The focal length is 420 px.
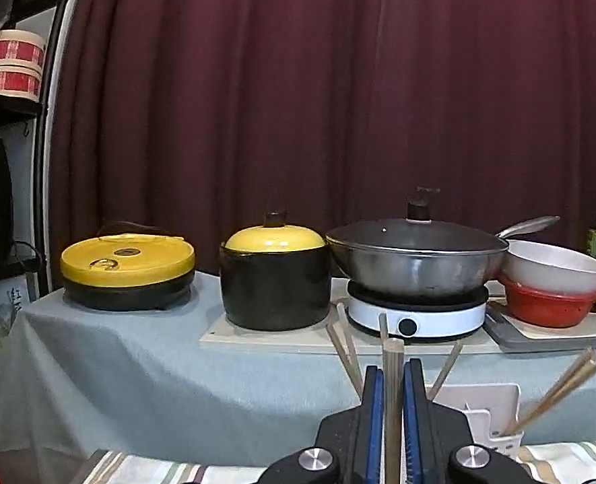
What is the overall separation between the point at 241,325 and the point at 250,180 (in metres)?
0.486

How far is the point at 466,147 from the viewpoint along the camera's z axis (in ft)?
3.315

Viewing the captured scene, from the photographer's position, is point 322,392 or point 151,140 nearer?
point 322,392

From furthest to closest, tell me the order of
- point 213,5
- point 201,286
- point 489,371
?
1. point 213,5
2. point 201,286
3. point 489,371

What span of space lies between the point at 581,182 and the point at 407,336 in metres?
0.774

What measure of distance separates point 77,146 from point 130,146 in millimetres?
173

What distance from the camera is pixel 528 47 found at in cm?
91.8

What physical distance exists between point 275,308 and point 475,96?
2.497ft

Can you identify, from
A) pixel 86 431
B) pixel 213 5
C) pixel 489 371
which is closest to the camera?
pixel 489 371

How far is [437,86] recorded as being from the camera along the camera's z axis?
965mm

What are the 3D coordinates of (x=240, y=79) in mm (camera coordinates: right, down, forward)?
(-176, -452, 1088)

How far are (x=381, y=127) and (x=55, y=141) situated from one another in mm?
940

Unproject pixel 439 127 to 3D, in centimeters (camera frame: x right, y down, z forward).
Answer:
(35.0, -29.9, 98.4)

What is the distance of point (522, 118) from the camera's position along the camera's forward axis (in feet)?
3.118

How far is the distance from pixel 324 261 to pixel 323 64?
58.2 centimetres

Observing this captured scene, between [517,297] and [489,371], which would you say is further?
[517,297]

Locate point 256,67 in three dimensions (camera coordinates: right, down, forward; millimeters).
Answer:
(-131, -476, 1064)

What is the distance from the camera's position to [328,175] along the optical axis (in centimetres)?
109.6

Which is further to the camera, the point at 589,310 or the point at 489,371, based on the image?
the point at 589,310

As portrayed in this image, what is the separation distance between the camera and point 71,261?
2.382 feet

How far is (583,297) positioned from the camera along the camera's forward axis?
0.599 metres

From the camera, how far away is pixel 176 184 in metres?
1.113

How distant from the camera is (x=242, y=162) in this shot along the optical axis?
44.06 inches
